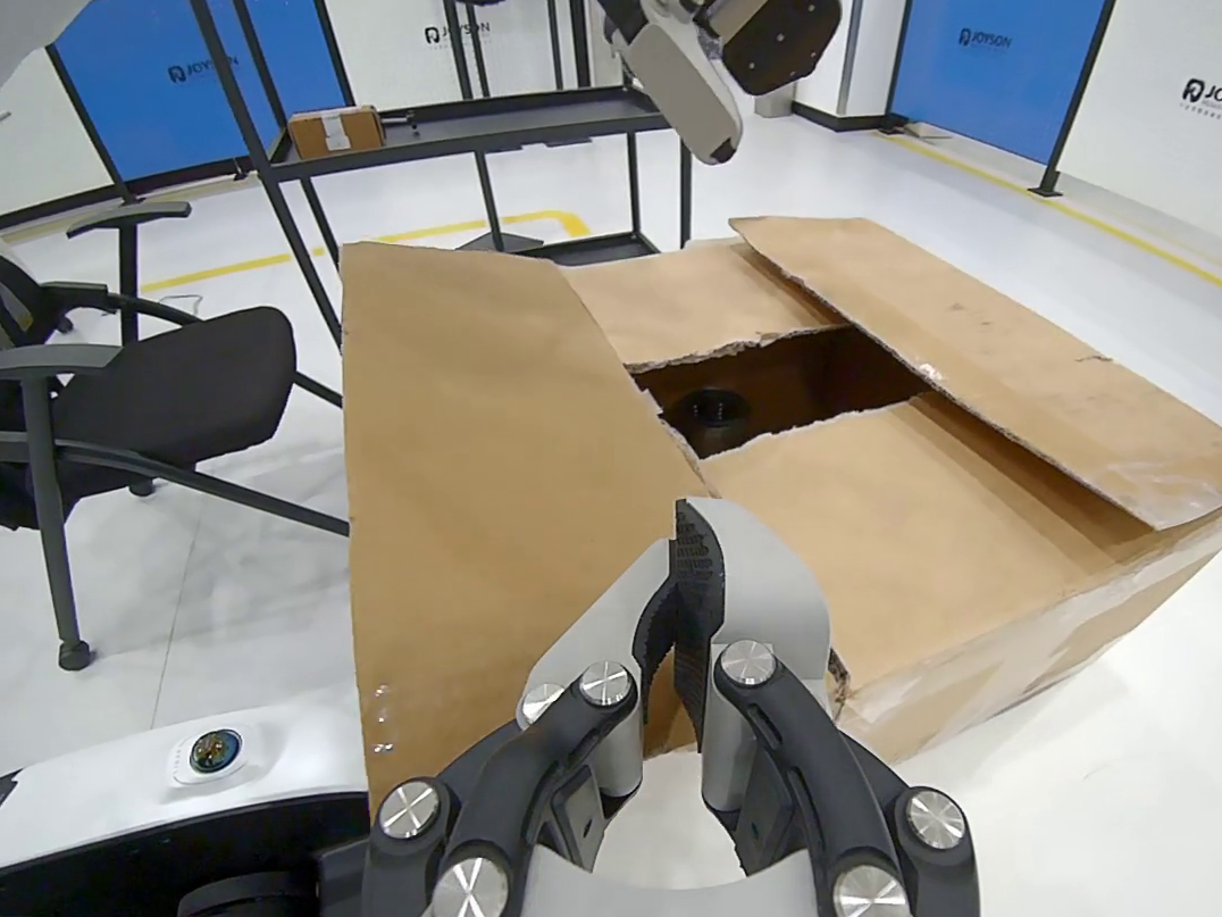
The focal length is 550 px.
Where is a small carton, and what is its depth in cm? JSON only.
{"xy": [331, 127], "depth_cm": 93.4}
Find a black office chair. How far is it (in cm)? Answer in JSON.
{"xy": [144, 385], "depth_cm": 92.1}
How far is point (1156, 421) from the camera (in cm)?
22.7
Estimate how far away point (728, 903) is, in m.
0.060
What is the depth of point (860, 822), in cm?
6.6
